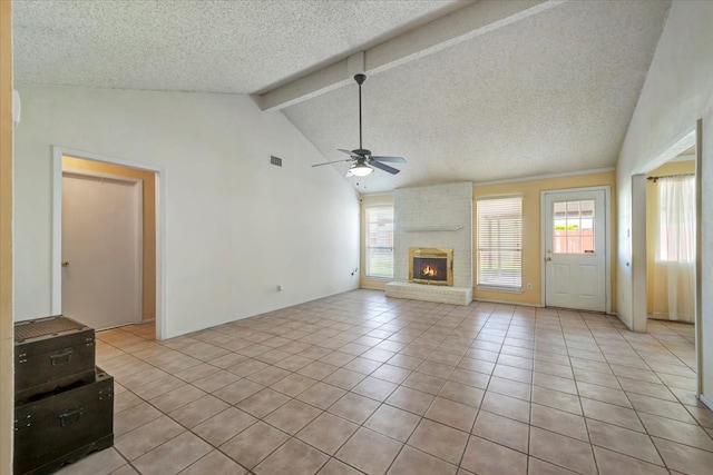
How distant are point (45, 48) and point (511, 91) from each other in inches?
191

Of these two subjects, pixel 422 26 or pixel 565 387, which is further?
pixel 422 26

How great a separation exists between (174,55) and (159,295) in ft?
9.16

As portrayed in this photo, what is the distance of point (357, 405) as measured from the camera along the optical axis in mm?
2324

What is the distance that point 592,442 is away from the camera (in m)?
1.89

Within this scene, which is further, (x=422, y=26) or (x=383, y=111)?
(x=383, y=111)

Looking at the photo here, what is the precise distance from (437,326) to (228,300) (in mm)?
3215

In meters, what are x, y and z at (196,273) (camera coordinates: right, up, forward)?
(-2.26, -0.50, 4.14)

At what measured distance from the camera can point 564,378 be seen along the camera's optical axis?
108 inches

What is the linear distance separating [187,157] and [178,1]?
2.18m

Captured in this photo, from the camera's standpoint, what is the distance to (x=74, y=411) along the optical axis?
5.67 ft

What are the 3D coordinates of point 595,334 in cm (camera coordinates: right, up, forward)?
(326, -132, 400)

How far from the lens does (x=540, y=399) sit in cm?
239

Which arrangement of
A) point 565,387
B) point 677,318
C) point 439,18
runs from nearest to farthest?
point 565,387, point 439,18, point 677,318

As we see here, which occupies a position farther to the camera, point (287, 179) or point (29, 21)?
point (287, 179)

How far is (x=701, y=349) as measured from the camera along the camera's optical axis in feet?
7.62

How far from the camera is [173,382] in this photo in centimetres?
270

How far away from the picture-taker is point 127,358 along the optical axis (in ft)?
10.6

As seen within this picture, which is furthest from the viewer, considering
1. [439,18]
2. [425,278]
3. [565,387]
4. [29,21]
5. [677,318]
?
[425,278]

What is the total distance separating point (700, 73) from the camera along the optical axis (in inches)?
91.4

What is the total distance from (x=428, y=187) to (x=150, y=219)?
211 inches

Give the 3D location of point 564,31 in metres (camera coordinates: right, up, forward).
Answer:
(2.24, 2.22, 3.16)

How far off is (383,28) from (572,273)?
16.9 feet
